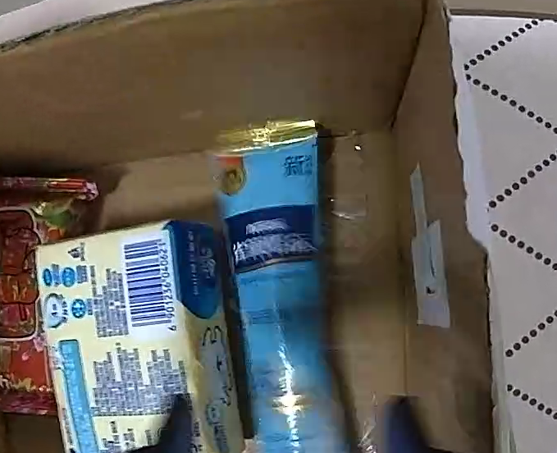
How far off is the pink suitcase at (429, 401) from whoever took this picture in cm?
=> Not in the image
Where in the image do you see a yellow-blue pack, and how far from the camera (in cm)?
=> (136, 345), 16.2cm
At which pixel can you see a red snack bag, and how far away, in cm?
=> (4, 287), 20.1cm
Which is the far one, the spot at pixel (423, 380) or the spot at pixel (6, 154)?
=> The spot at pixel (6, 154)
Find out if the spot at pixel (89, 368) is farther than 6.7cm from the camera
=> Yes
